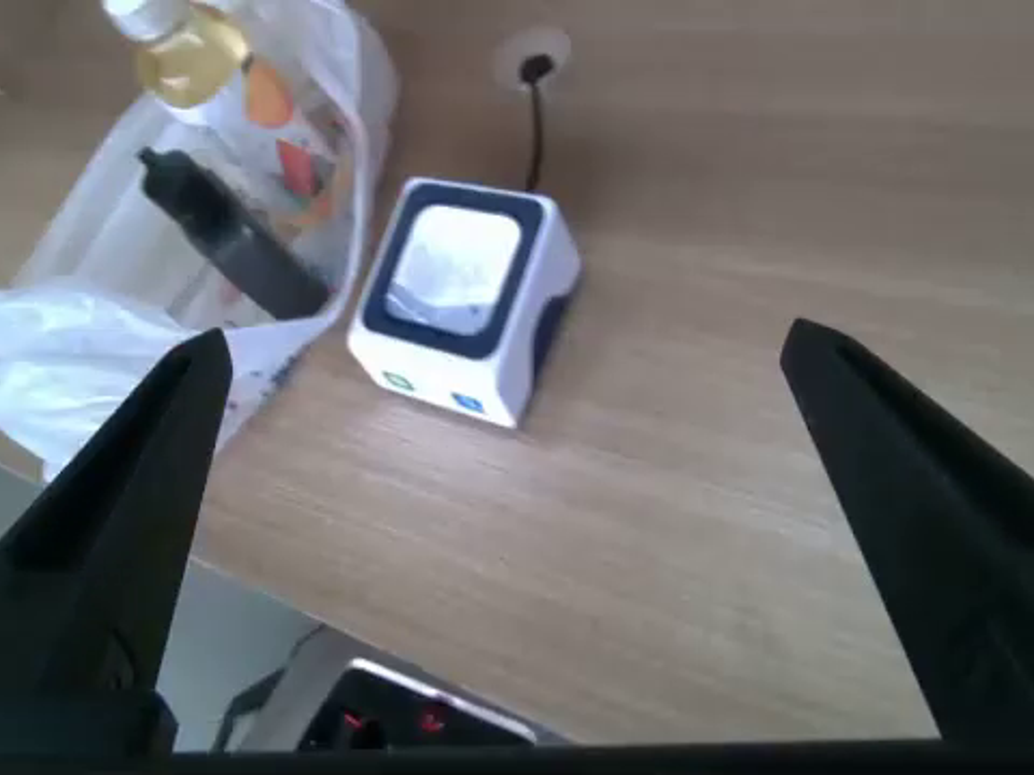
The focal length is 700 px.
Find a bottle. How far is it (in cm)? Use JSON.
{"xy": [235, 89], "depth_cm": 41.9}
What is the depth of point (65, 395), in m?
0.385
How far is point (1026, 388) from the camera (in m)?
0.313
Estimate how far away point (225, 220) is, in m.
0.408
